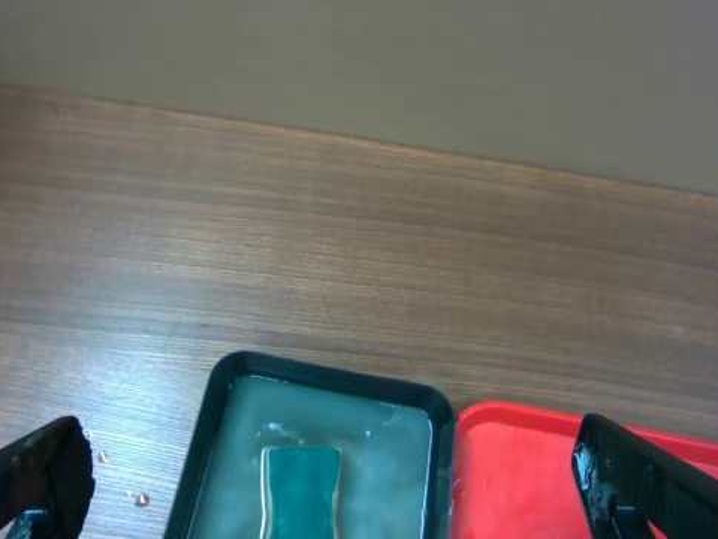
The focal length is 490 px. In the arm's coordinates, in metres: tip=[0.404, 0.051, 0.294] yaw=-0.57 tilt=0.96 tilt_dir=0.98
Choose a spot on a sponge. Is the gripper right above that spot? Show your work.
Sponge: pixel (307, 487)
Where the gripper would land: (318, 510)
Offset right in the image: about -0.008 m
Offset up in the image: about 0.015 m
Image right, in the arm's axes = (cos(yaw), sin(yaw)) = (cos(-0.57), sin(-0.57)) = (0.842, -0.540)
Image up, in the arm's axes = (-sin(yaw), cos(yaw)) = (0.540, 0.842)
Move = offset right * image right + offset up * image up = -0.008 * (0.842, -0.540) + 0.015 * (0.540, 0.842) = (0.001, 0.017) m
New position = tip + move = (0.404, 0.051) + (0.001, 0.017) = (0.405, 0.068) m
Length of the move = sqrt(0.001^2 + 0.017^2) = 0.017 m
Lined up (within 0.02 m)? 0.017 < 0.02, so yes
